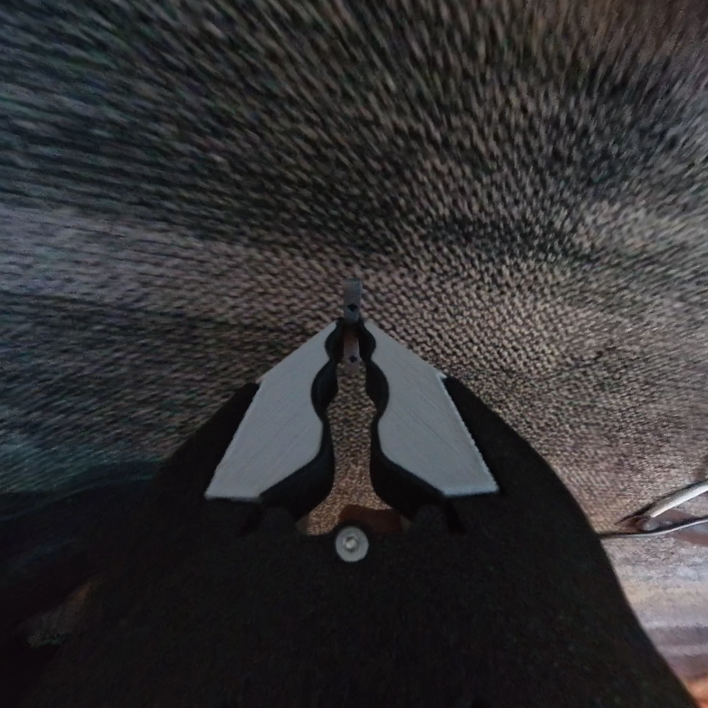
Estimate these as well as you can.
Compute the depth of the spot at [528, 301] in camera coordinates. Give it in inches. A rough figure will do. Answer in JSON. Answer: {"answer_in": 10}
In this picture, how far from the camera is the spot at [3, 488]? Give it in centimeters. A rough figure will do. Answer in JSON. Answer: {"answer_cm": 33}
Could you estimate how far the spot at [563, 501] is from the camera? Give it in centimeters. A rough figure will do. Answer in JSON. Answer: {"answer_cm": 6}
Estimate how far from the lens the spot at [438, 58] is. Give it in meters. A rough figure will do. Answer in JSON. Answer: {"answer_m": 0.16}
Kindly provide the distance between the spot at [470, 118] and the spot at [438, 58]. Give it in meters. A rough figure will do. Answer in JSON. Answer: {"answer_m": 0.03}
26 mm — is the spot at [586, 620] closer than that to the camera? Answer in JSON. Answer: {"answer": false}
